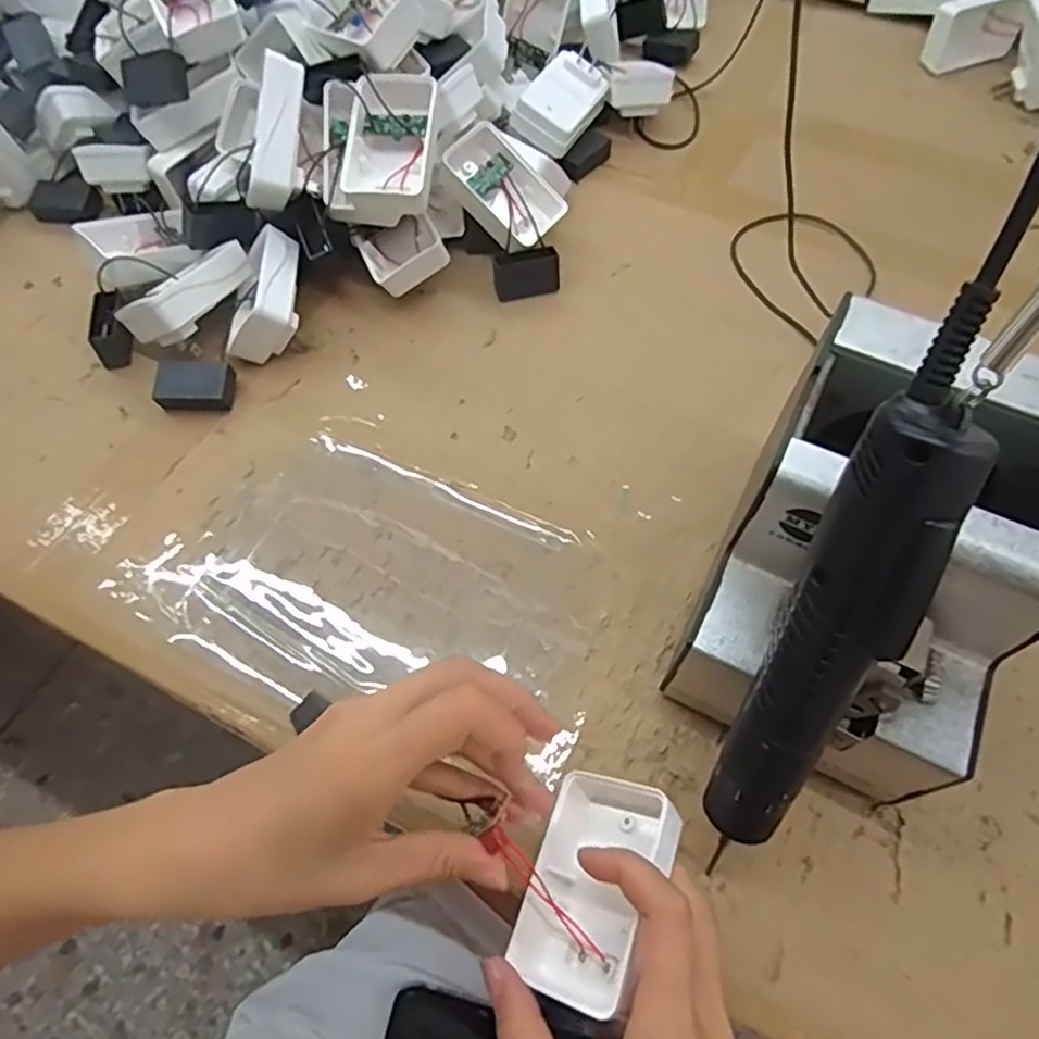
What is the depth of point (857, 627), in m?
0.254
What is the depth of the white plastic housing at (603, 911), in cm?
31.8
